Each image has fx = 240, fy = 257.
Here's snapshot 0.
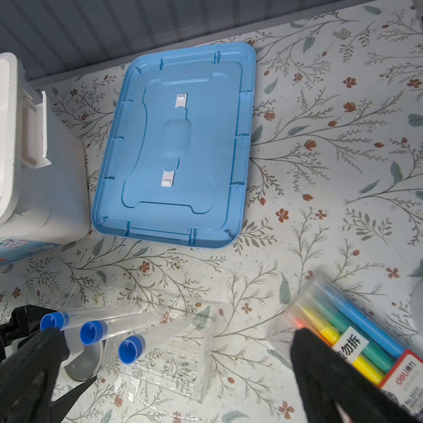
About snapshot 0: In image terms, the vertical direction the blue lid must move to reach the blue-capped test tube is down.
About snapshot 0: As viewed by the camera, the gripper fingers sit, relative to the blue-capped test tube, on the right.
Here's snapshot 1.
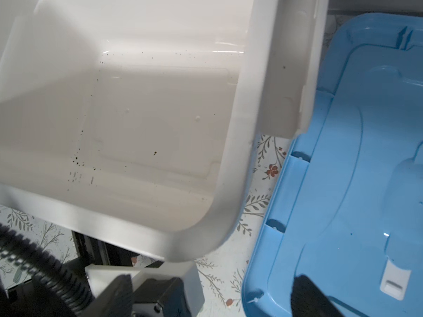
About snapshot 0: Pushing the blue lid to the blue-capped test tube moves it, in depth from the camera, closer
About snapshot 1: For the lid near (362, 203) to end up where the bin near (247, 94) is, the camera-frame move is 13 centimetres left, 7 centimetres up and 11 centimetres back.
